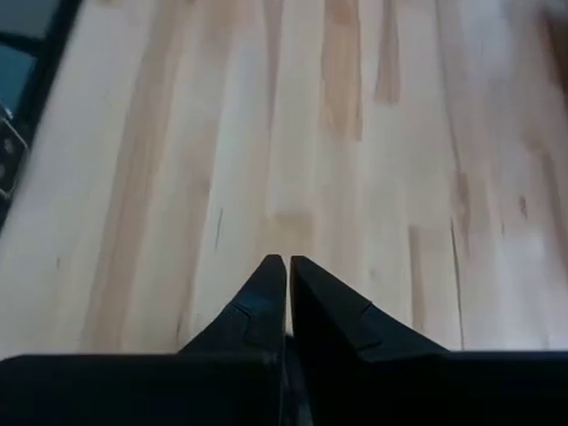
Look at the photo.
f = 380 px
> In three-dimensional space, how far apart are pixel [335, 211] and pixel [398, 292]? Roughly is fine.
roughly 0.08 m
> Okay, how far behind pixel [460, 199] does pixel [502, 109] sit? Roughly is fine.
roughly 0.06 m
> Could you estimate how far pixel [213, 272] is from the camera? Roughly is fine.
roughly 0.29 m
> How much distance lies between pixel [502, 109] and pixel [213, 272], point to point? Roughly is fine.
roughly 0.36 m
